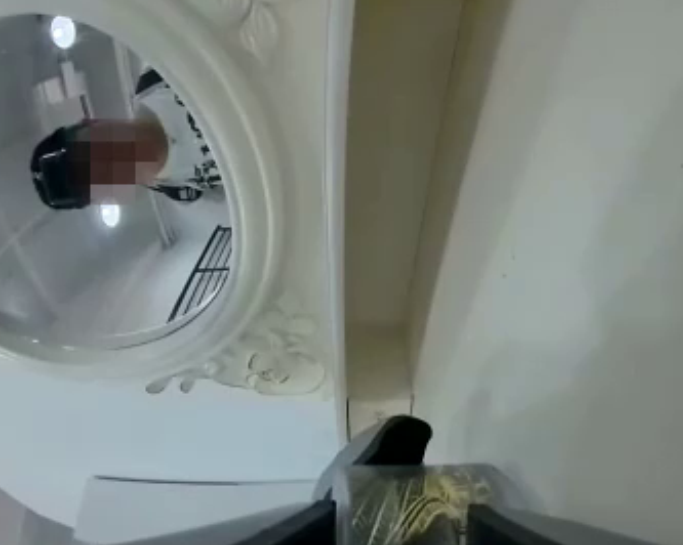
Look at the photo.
**Question:** Give an estimate of the distance between the spot at 364,285 and the spot at 333,205. In inches, please. Round it. Return JSON.
**Answer:** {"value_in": 7}

**Question:** distance from camera to the spot at 302,300, in inches? Round it. Return JSON.
**Answer:** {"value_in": 15}

**Question:** Say the depth of the spot at 236,480. In inches, please. Round it. Return JSON.
**Answer:** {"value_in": 36}

**Question:** Tell me if the spot at 109,351 is beyond 30 inches from the camera. Return JSON.
**Answer:** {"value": false}

**Question:** What distance is the spot at 333,205 from the camera at, in inches? Round it. Return JSON.
**Answer:** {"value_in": 7}

**Question:** How far into the scene is the spot at 359,107, counting from the camera, in inches? Round it. Return JSON.
**Answer:** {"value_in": 9}

**Question:** Estimate how far from the lens the spot at 364,285 is. In inches, please. Round it. Return JSON.
**Answer:** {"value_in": 13}

